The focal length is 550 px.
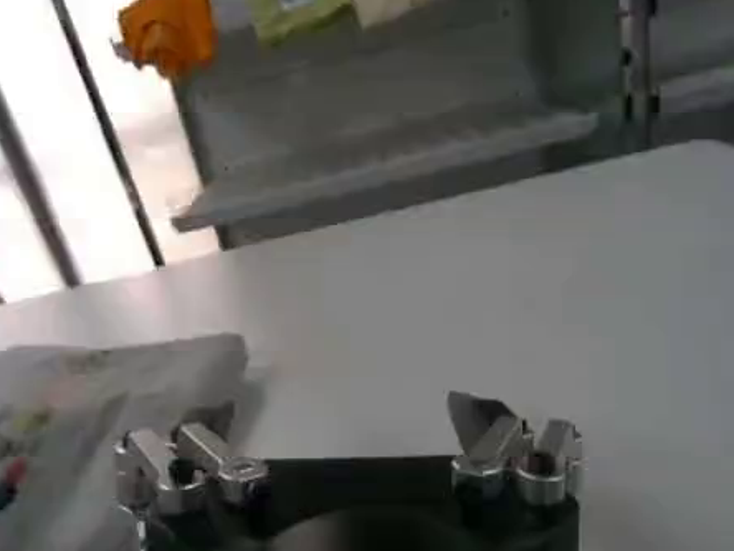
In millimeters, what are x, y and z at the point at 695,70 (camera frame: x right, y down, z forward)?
(729, -456, 1280)

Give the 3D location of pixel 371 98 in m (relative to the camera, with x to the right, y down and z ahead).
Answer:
(0.007, -0.464, 1.462)

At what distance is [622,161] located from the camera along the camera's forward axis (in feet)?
1.970

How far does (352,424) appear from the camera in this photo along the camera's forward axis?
0.292 meters

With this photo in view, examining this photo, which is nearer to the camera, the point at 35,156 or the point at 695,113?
the point at 695,113

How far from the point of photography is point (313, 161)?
4.448 ft

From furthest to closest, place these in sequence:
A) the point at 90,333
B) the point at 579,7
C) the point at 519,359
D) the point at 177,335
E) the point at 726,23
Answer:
the point at 726,23, the point at 579,7, the point at 90,333, the point at 177,335, the point at 519,359

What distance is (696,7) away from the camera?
140.1 centimetres

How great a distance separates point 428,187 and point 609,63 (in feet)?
1.829

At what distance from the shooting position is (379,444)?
27.2 centimetres

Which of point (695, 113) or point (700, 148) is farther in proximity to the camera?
point (695, 113)

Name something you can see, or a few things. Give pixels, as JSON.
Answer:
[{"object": "shirt", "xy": [12, 452]}]

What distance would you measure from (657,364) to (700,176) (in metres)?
0.305

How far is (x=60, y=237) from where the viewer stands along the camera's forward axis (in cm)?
186.4

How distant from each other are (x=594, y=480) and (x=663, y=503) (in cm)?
2.5

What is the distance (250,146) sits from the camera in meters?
1.505

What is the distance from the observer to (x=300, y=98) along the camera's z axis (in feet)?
4.788

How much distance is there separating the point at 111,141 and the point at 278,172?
0.411 metres
